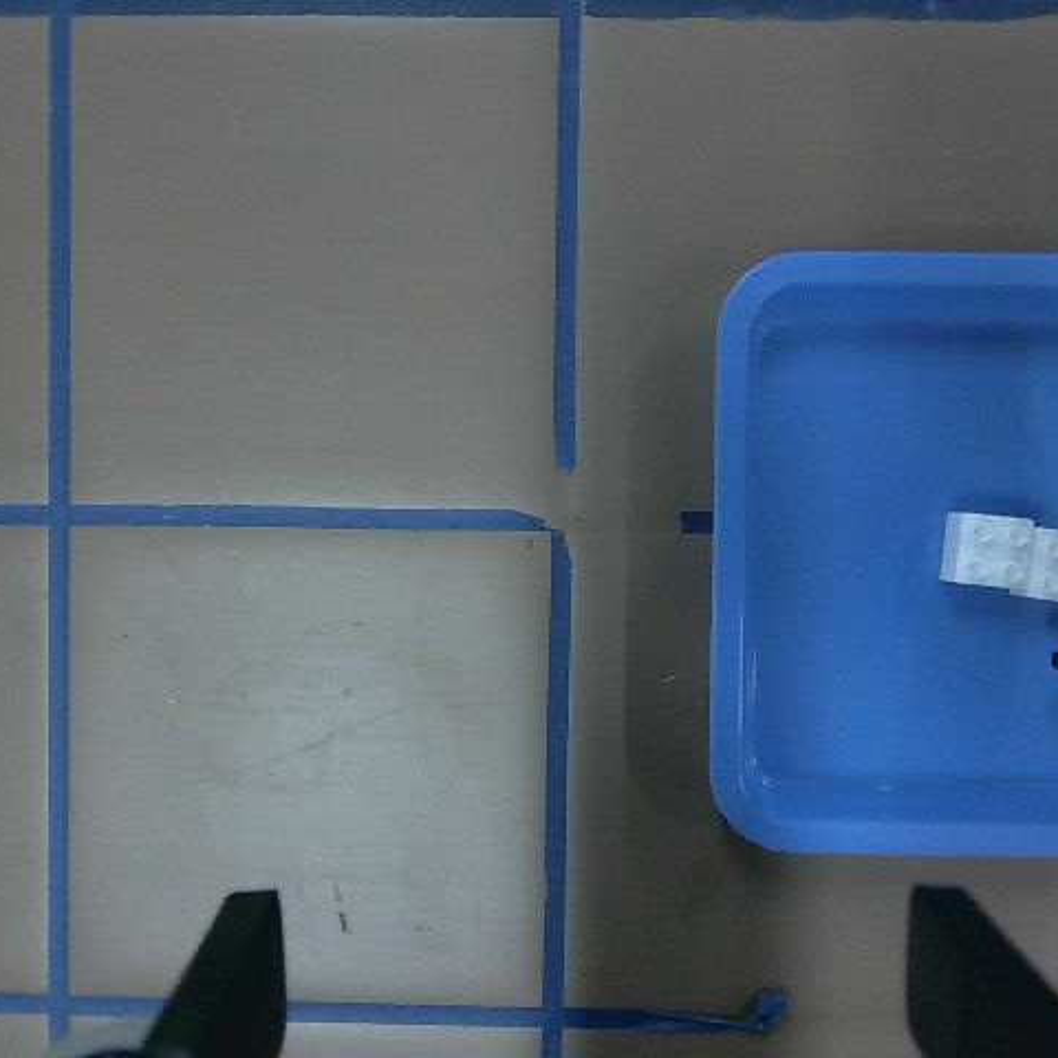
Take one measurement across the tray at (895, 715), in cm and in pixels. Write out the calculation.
Real size ≈ 26.3 cm
Opposite edges: (964, 854), (973, 257)
Apparent size = √((973 − 964)² + (854 − 257)²) = 597 px
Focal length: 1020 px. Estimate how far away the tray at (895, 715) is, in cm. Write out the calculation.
Distance from the camera = focal length × real size / apparent size = 1020 × 26.3 / 597 = 44.9 cm
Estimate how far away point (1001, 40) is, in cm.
47.3
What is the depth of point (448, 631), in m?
0.49
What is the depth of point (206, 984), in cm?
11.8
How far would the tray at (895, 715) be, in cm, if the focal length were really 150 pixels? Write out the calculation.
Distance from the camera = focal length × real size / apparent size = 150 × 26.3 / 597 = 6.6 cm
